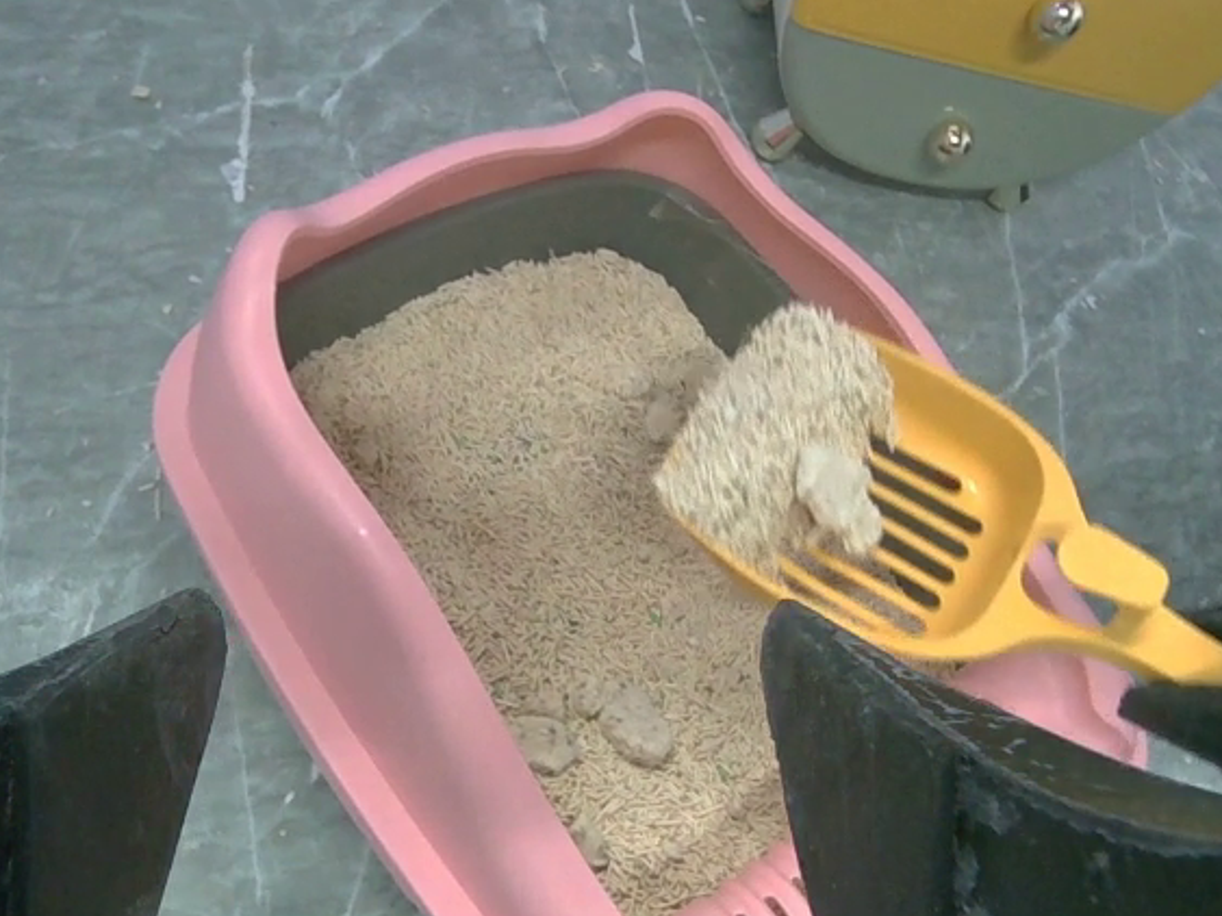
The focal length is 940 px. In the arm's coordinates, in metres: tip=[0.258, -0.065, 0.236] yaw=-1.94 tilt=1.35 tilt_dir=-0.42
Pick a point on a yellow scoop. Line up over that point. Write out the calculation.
Yellow scoop: at (973, 491)
Spot straight below the gripper: (390, 780)
Offset right in the picture ≈ 0.173 m
Offset up in the picture ≈ 0.088 m
Picture right, in the arm's axes = (cos(yaw), sin(yaw)) = (cos(-1.94), sin(-1.94)) = (-0.361, -0.933)
Picture up, in the arm's axes = (-sin(yaw), cos(yaw)) = (0.933, -0.361)
Move = offset right × picture right + offset up × picture up = 0.173 × (-0.361, -0.933) + 0.088 × (0.933, -0.361) = (0.020, -0.193) m
Goal = tip + move = (0.258, -0.065) + (0.020, -0.193) = (0.278, -0.258) m
Length of the move = √(0.020² + (-0.193)²) = 0.194 m
Lined up already (within 0.02 m)? 0.194 ≥ 0.02, so no
